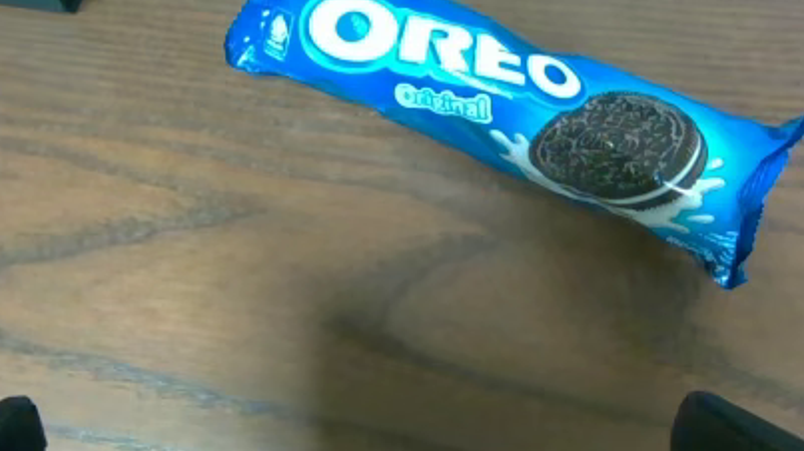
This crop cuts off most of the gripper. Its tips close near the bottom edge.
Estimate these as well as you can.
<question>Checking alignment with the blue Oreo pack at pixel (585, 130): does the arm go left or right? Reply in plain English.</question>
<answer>Relative to the end effector, the blue Oreo pack at pixel (585, 130) falls on the right.</answer>
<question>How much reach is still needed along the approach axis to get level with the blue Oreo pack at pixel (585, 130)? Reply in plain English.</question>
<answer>Moving straight along its axis, the tool tip reaches the level of the blue Oreo pack at pixel (585, 130) after 10.9 cm.</answer>
